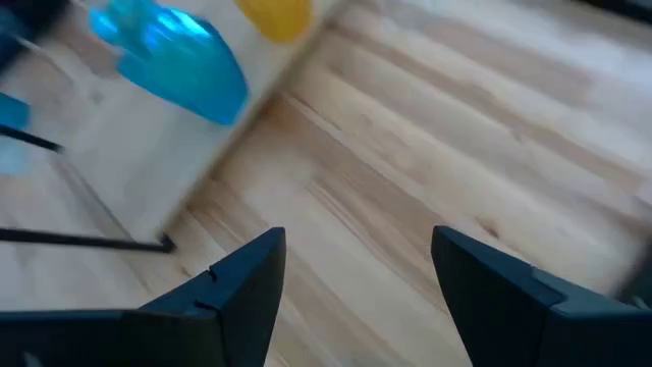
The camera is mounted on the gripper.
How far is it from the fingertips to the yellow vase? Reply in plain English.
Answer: The gap from the gripper tips to the yellow vase is around 10.8 inches.
